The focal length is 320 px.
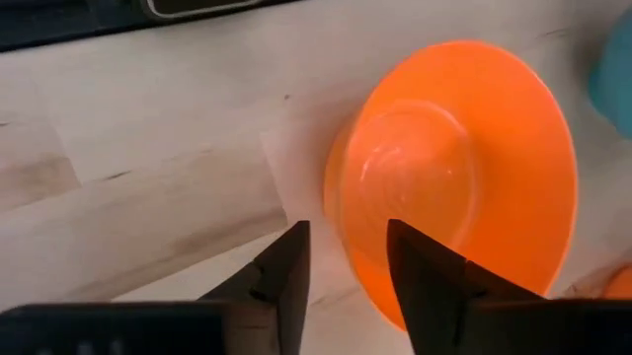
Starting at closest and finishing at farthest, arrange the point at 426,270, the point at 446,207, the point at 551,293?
1. the point at 426,270
2. the point at 446,207
3. the point at 551,293

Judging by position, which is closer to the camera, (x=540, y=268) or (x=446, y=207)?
(x=540, y=268)

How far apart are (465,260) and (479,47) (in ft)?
0.30

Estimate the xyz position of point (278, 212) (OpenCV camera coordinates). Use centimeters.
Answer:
(-1.9, 1.5, 14.5)

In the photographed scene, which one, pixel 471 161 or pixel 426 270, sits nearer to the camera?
pixel 426 270

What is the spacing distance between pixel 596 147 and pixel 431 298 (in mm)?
237

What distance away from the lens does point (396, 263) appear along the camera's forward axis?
9.4 cm

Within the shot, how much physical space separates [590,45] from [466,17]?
0.367ft

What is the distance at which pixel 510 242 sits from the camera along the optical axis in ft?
0.53

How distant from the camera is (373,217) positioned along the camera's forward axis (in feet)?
0.52

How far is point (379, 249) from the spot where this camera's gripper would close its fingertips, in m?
0.06

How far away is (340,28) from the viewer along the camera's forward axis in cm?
15.4

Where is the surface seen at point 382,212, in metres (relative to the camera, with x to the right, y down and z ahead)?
(0.030, 0.017, 0.159)

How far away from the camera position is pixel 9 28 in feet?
0.36

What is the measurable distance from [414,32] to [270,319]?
16.4cm

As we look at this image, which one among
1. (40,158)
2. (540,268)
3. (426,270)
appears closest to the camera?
(426,270)

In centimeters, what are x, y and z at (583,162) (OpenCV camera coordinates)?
(18.3, -1.1, 22.2)

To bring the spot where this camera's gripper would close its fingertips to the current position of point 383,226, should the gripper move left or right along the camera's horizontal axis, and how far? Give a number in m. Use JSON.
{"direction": "right", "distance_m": 0.020}

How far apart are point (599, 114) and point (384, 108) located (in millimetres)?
184

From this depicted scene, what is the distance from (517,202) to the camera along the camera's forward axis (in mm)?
163

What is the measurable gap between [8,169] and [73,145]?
21mm

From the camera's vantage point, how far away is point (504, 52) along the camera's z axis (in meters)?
0.13

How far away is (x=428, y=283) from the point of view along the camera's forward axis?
0.241ft

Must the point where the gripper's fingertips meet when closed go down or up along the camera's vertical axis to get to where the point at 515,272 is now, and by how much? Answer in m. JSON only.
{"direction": "down", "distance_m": 0.027}

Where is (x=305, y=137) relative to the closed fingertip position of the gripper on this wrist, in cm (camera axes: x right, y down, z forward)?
(-1.8, -3.7, 4.0)

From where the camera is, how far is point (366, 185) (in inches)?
6.13

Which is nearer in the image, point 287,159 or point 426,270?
point 426,270
